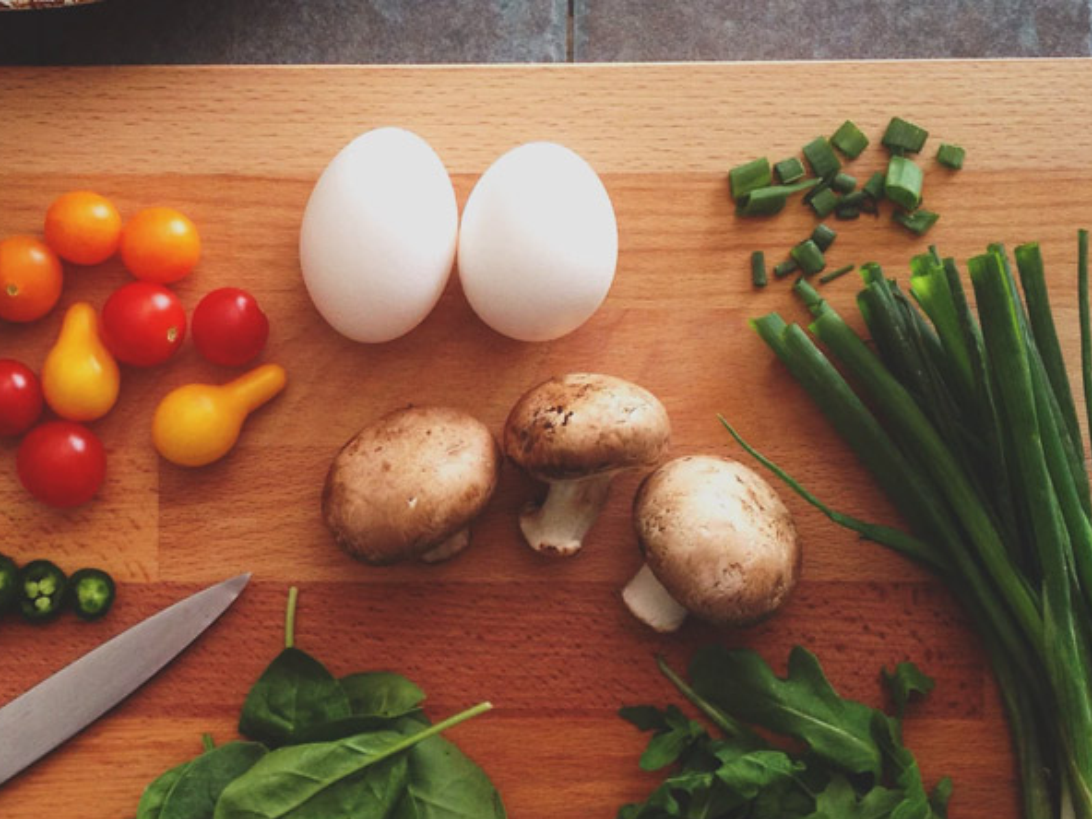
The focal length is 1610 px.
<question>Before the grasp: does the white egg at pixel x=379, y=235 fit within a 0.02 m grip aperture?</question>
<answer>nope</answer>
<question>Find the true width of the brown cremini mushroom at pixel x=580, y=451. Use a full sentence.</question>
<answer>The brown cremini mushroom at pixel x=580, y=451 is approximately 0.039 m in width.</answer>
